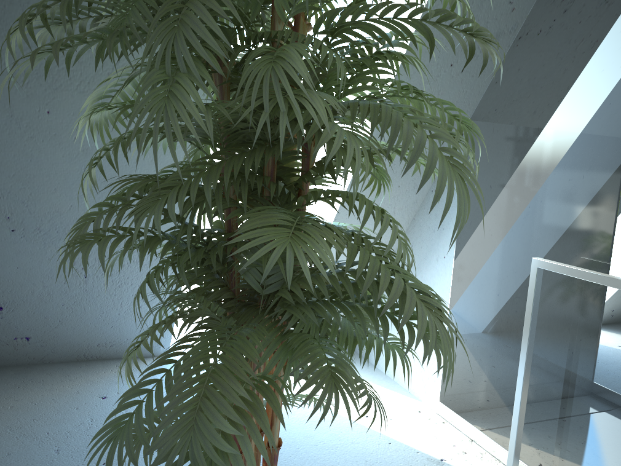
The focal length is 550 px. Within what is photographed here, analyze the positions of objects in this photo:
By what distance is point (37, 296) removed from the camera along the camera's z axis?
97.2 inches

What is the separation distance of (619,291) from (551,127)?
63 centimetres

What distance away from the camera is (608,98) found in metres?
1.76

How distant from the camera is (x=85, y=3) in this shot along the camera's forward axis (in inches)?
64.6

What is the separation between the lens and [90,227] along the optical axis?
7.43ft

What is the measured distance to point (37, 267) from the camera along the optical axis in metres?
2.35

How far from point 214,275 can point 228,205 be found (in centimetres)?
23

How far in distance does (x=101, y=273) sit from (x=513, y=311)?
1.78m

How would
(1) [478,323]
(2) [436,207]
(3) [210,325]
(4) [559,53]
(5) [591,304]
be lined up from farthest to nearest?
1. (2) [436,207]
2. (1) [478,323]
3. (4) [559,53]
4. (5) [591,304]
5. (3) [210,325]

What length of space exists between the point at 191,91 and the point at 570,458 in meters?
1.80

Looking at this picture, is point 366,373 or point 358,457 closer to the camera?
point 358,457

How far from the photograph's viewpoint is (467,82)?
7.38ft

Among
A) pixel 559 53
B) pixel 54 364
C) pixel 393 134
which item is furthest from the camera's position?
pixel 54 364

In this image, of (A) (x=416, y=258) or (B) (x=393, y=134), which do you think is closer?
(B) (x=393, y=134)

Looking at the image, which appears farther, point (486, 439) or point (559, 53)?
point (486, 439)

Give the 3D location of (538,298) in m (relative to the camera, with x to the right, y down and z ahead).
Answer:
(0.79, 0.23, 1.88)

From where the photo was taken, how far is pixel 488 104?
2.28 meters

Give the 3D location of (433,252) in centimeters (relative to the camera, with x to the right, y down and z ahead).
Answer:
(59, 10, 262)

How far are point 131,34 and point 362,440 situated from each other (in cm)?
185

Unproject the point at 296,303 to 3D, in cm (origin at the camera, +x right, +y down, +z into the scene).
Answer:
(-3, 14, 105)

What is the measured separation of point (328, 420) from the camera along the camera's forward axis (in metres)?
2.42

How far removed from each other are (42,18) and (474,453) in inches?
83.8

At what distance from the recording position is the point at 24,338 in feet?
8.70
